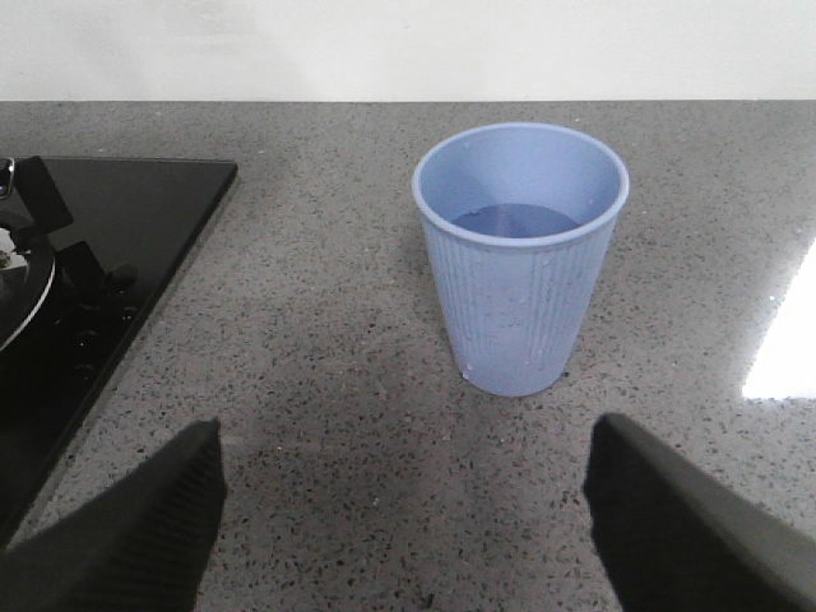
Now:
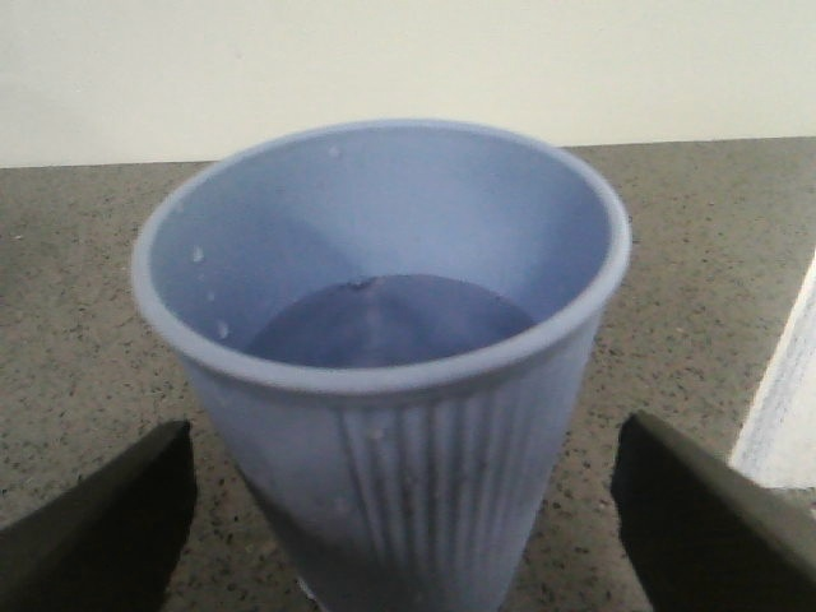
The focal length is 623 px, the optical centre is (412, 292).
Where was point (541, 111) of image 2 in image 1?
[625, 72]
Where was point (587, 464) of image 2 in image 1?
[623, 300]
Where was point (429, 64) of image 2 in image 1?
[543, 36]
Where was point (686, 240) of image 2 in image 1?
[717, 174]
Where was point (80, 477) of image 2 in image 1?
[340, 289]
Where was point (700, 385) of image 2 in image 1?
[701, 264]
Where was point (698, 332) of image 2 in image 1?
[709, 234]
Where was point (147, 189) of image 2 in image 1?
[337, 121]
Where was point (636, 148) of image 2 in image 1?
[696, 103]
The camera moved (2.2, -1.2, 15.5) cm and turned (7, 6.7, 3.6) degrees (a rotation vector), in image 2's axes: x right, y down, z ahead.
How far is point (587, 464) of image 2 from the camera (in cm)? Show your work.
In image 1: (623, 300)
Lens distortion: small
With the camera's turn undone = (623, 300) rotated by (-7, -6.7, -3.6) degrees = (548, 364)
Parallax in y = 364 - 464 = -100 px
Pixels from centre = 364 - 292 = 72 px
Depth = (focal length * move down - pixels from centre * move ahead) / parallax = (623 * (-1.2) - 72 * 15.5) / (-100) = (-747.6 - 1116) / (-100) = -1863.6 / (-100) = 18.6 cm
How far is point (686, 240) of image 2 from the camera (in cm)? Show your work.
In image 1: (717, 174)
Lens distortion: small
With the camera's turn undone = (717, 174) rotated by (-7, -6.7, -3.6) degrees = (622, 240)
Parallax in x = 622 - 686 = -64 px
Pixels from centre = 622 - 412 = 210 px
Depth = (focal length * move right - pixels from centre * move ahead) / parallax = (623 * 2.2 - 210 * 15.5) / (-64) = (1370.6 - 3255) / (-64) = -1884.4 / (-64) = 29.4 cm
